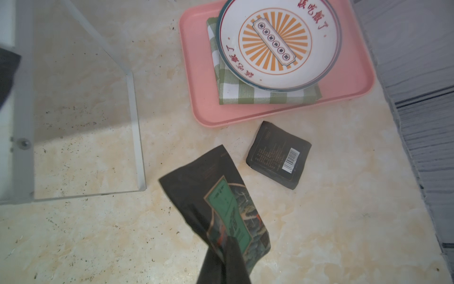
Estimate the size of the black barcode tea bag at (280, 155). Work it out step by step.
Physical span ≈ 8.4 cm
Edge pixels: (253, 142), (303, 167)
Apparent span = √((303 − 253)² + (167 − 142)²) = 56 px
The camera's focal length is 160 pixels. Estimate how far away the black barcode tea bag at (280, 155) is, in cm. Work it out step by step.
Distance = focal length × physical span ÷ apparent span = 160 × 8.4 ÷ 56 = 24.0 cm
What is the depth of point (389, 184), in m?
0.240
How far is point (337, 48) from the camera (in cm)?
24.7
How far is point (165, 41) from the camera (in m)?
0.291
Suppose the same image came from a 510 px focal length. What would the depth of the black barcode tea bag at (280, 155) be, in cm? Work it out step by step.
Distance = focal length × physical span ÷ apparent span = 510 × 8.4 ÷ 56 = 76.5 cm
